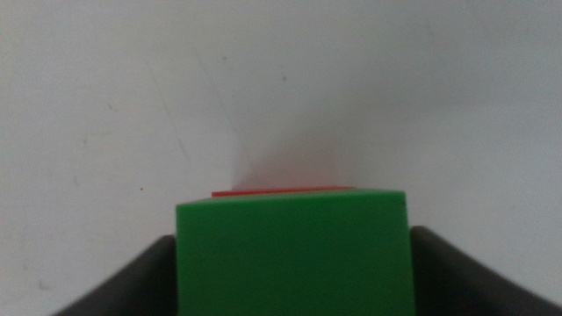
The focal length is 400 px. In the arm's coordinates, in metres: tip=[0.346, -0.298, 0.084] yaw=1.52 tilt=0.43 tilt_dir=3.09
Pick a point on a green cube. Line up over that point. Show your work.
Green cube: at (292, 254)
Where the gripper would land: (297, 255)
Gap right in the image ≈ -0.002 m
Gap up in the image ≈ 0.008 m
Image right, in the arm's axes = (cos(yaw), sin(yaw)) = (cos(1.52), sin(1.52)) = (0.051, 0.999)
Image up, in the arm's axes = (-sin(yaw), cos(yaw)) = (-0.999, 0.051)
Move = gap right × image right + gap up × image up = -0.002 × (0.051, 0.999) + 0.008 × (-0.999, 0.051) = (-0.008, -0.002) m
Goal = tip + move = (0.346, -0.298) + (-0.008, -0.002) = (0.338, -0.300) m
Distance to move = √((-0.008)² + (-0.002)²) = 0.008 m
Lined up to begin with (within 0.02 m)? 0.008 < 0.02, so yes
